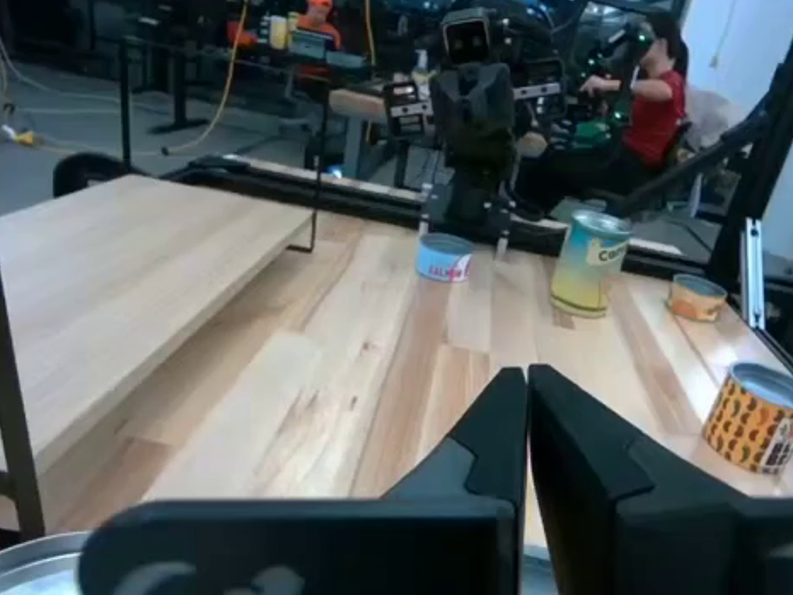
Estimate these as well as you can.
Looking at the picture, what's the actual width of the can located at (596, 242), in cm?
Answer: 6.2 centimeters
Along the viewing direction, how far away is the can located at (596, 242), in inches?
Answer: 22.9 inches
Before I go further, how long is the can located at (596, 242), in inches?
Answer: 4.3 inches
